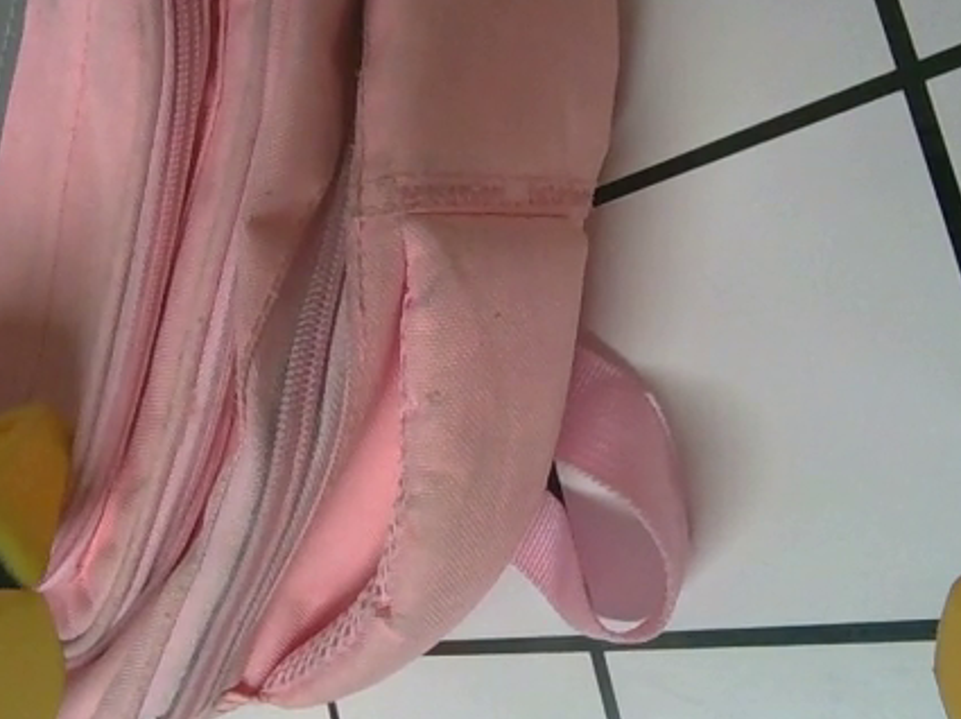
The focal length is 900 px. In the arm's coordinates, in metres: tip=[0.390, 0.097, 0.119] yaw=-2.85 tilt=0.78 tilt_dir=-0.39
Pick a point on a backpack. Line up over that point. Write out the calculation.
Backpack: at (211, 55)
Where the gripper would land: (817, 470)
Gap right in the picture ≈ -0.085 m
Gap up in the picture ≈ 0.082 m
Picture right, in the arm's axes = (cos(yaw), sin(yaw)) = (cos(-2.85), sin(-2.85)) = (-0.958, -0.287)
Picture up, in the arm's axes = (-sin(yaw), cos(yaw)) = (0.287, -0.958)
Move = gap right * picture right + gap up * picture up = -0.085 * (-0.958, -0.287) + 0.082 * (0.287, -0.958) = (0.105, -0.054) m
New position = tip + move = (0.390, 0.097) + (0.105, -0.054) = (0.495, 0.043) m
Distance to move = sqrt(0.105^2 + (-0.054)^2) = 0.118 m
Already lined up (within 0.02 m)? 0.118 >= 0.02, so no
